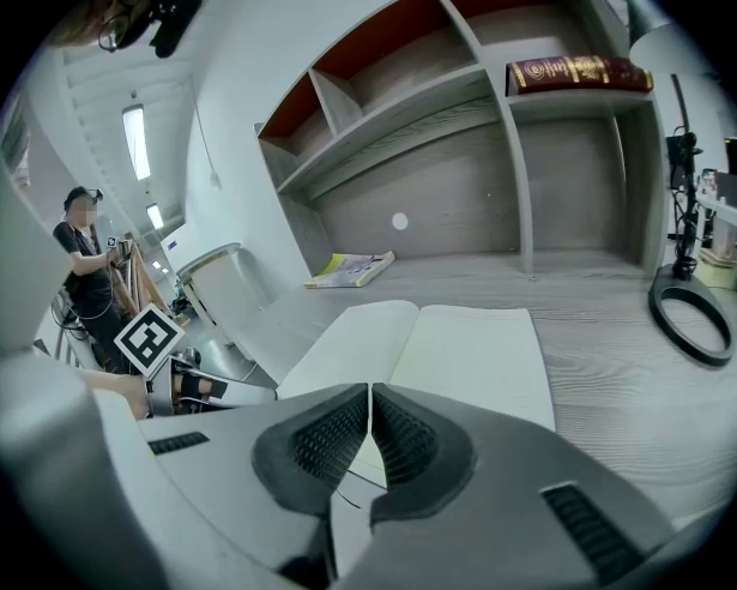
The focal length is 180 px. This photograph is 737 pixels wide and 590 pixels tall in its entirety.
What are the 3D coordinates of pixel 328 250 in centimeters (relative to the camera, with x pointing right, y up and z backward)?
(-15.3, 17.4, -68.1)

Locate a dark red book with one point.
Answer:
[578,76]

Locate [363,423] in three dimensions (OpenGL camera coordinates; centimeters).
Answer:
(-0.3, -7.6, -9.3)

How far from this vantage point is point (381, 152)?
38.6 centimetres

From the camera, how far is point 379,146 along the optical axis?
14.86 inches

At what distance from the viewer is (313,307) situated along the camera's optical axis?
0.425m

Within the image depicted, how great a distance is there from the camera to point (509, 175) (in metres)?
0.272

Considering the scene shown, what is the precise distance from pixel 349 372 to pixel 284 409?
5.66 inches

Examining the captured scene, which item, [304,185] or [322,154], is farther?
[304,185]

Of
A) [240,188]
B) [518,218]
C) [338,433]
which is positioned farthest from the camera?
[240,188]

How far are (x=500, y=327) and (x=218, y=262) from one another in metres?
1.359

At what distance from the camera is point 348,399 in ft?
0.279

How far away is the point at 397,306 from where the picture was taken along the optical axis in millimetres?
304

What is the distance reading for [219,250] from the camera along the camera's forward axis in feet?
2.872

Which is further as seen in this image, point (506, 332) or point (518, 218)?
point (518, 218)

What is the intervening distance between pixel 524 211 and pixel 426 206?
25.2 cm

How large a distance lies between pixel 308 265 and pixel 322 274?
2.34 inches

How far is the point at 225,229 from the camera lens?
1.358 meters
